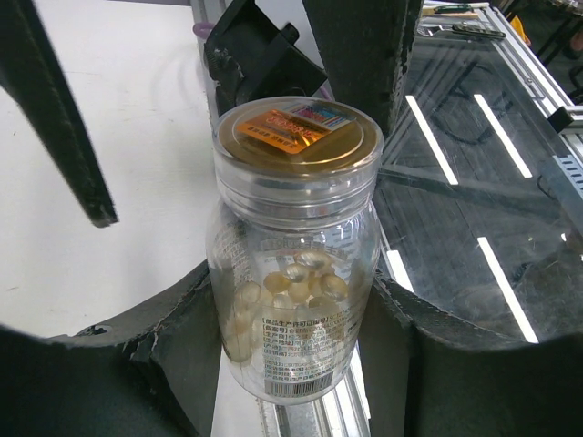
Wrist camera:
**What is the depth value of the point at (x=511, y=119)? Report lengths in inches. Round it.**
That's 20 inches.

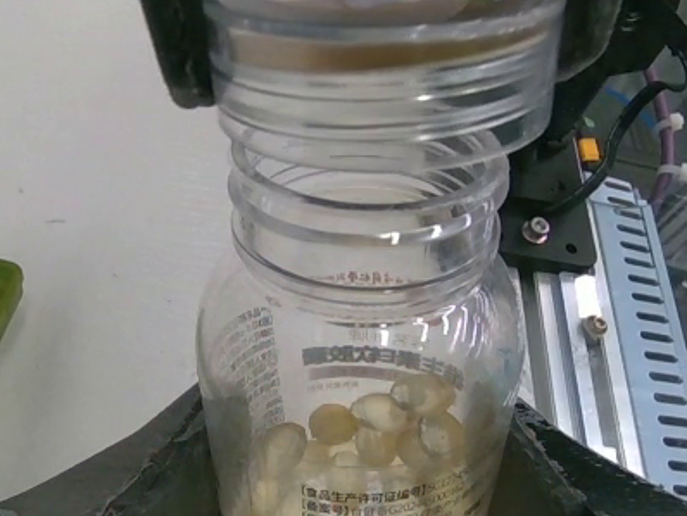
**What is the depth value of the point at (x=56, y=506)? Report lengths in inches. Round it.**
That's 3 inches.

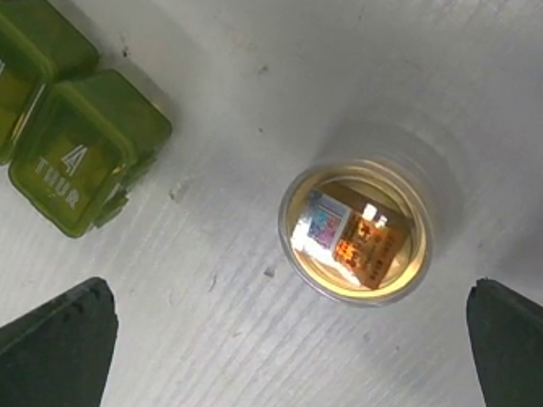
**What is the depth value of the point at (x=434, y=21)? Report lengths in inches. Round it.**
That's 5 inches.

